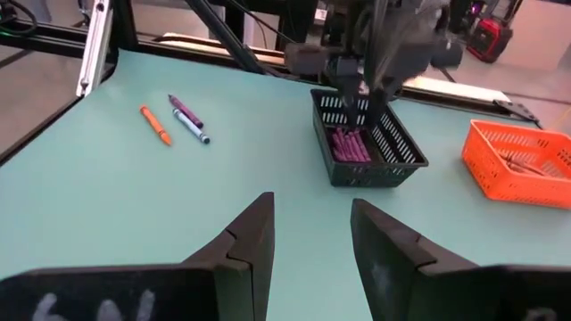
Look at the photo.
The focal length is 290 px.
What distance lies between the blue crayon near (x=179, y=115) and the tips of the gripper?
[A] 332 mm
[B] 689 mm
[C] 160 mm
A
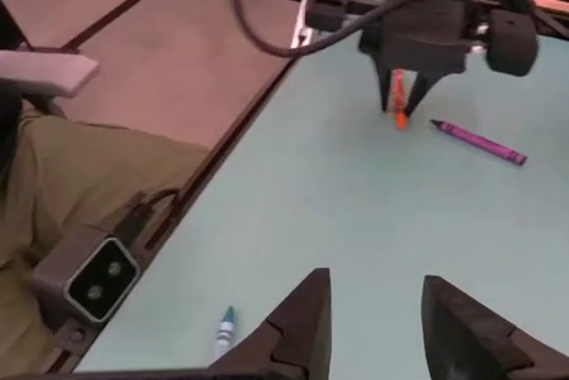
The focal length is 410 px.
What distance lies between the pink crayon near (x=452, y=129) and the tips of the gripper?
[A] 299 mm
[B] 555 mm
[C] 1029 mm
A
